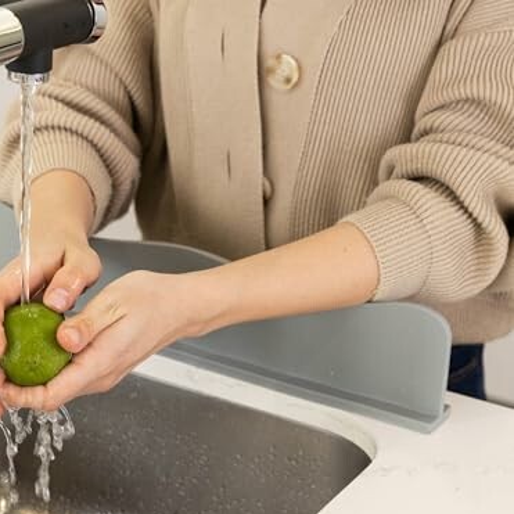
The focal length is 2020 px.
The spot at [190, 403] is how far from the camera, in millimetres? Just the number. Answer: 1779
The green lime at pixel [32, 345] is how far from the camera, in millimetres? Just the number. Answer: 1549
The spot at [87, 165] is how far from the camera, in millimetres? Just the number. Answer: 1845
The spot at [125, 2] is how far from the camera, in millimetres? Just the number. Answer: 1903
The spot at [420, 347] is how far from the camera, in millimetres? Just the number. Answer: 1690
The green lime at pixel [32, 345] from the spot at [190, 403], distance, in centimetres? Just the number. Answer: 26.6
